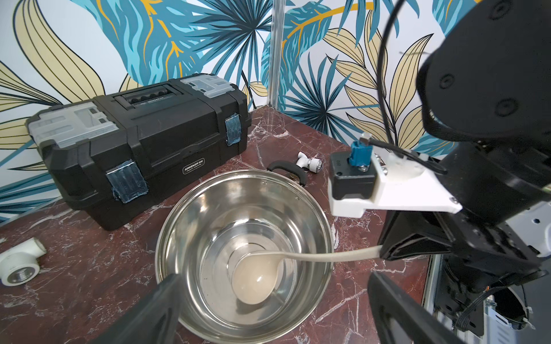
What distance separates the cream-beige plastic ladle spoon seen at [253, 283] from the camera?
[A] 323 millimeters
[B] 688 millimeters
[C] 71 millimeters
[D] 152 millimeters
A
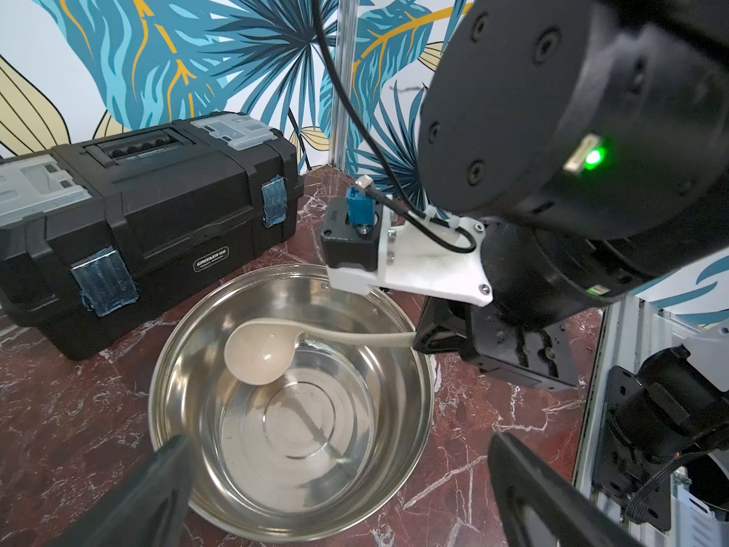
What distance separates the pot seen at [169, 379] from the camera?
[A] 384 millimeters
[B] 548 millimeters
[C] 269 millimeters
C
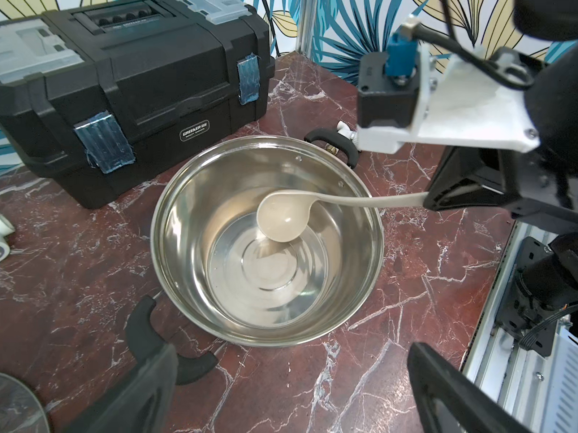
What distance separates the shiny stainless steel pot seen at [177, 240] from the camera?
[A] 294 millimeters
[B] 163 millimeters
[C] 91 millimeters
A
